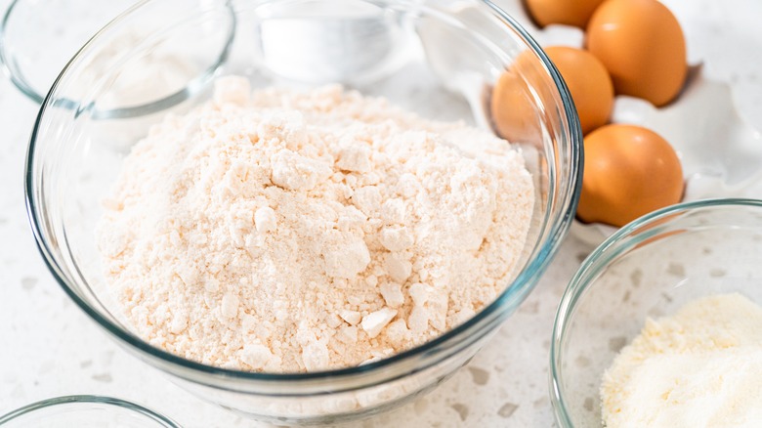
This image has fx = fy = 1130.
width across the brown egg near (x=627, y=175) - 4.1 centimetres
